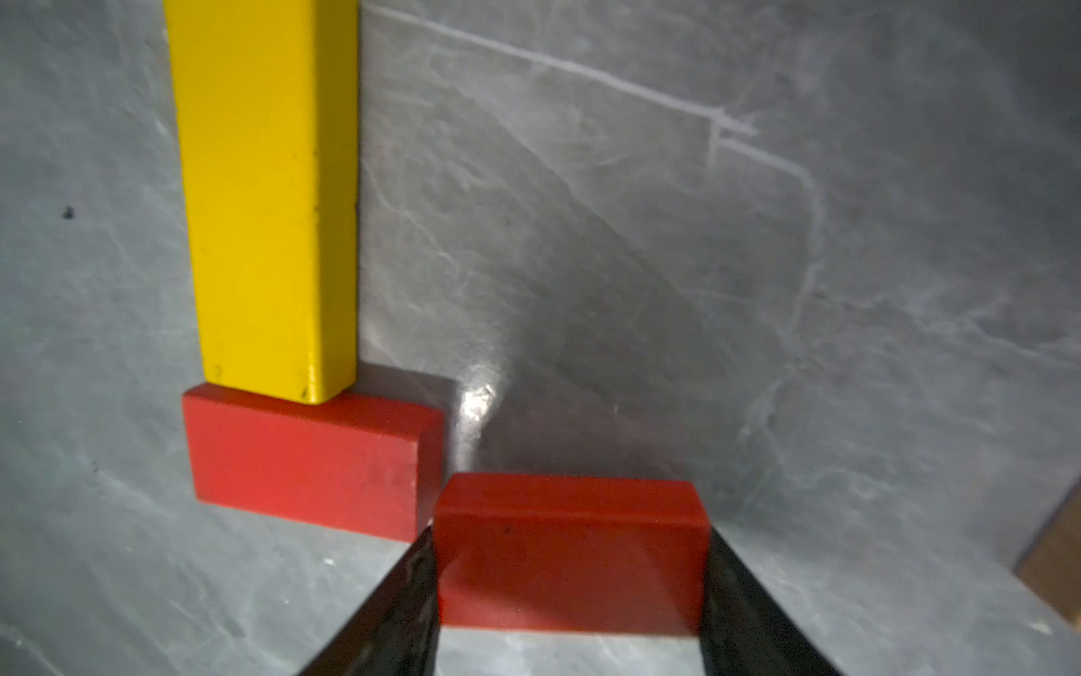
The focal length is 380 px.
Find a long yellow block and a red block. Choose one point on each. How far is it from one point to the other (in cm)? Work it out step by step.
Long yellow block: pixel (264, 59), depth ≈ 7.2 cm
Red block: pixel (339, 463), depth ≈ 9.3 cm
Difference in the image plane ≈ 7.8 cm
Depth difference = 9.3 - 7.2 = 2.1 cm
Straight-line distance = √(difference in the image plane² + depth difference²) = √(7.8² + 2.1²) = 8.1 cm
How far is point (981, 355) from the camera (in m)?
0.086
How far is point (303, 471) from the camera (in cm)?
9.4
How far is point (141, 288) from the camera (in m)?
0.103
